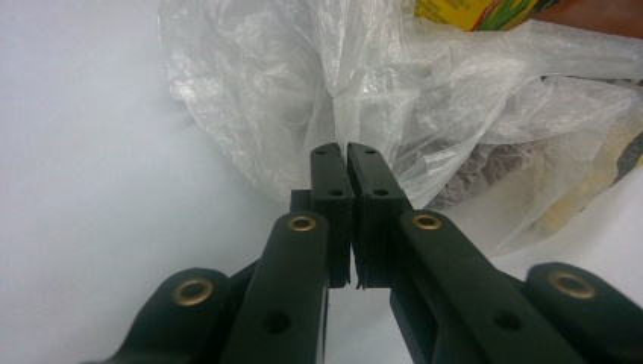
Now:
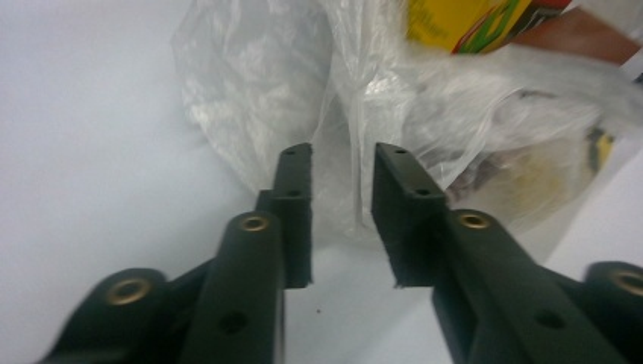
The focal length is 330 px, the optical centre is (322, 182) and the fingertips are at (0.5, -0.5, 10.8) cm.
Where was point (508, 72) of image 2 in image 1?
[526, 52]
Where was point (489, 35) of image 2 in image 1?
[513, 8]
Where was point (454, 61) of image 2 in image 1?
[464, 41]
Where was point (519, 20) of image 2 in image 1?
out of view
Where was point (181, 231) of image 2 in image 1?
[182, 220]
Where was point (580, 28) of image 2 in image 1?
out of view
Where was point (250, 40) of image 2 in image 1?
[249, 12]
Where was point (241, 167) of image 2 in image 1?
[240, 151]
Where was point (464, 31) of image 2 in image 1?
[488, 2]
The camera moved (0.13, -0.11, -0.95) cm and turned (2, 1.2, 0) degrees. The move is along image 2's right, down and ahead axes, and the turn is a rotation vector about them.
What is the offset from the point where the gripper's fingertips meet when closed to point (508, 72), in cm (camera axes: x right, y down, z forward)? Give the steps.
In image 1: (526, 52)
Lens distortion: small
Corrected for the turn = (526, 52) rotated by (-2, -1.2, 0) degrees = (514, 67)
Shift in x = 514 - 508 = 6 px, too small to triangulate
Depth by eye ≈ 15.1 cm
Right of the camera = (x - centre x) · depth / focal length = (508 - 322) · 15.1 / 330 = 8.5 cm
Down from the camera = (y - centre y) · depth / focal length = (72 - 182) · 15.1 / 330 = -5.0 cm
From the fingertips = (right, down, depth) - fingertips = (8.5, -5.0, 15.1) - (0.5, -0.5, 10.8) = (8.0, -4.5, 4.3) cm
Between the fingers? no
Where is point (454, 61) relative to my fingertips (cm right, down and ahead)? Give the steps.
In image 1: (464, 41)
Lens distortion: too large to triangulate
Depth by eye ≈ 15.0 cm
Right of the camera = (x - centre x) · depth / focal length = (454 - 322) · 15.0 / 330 = 6.0 cm
Down from the camera = (y - centre y) · depth / focal length = (61 - 182) · 15.0 / 330 = -5.5 cm
From the fingertips = (right, down, depth) - fingertips = (6.0, -5.5, 15.0) - (0.5, -0.5, 10.8) = (5.5, -5.0, 4.2) cm
Between the fingers? no
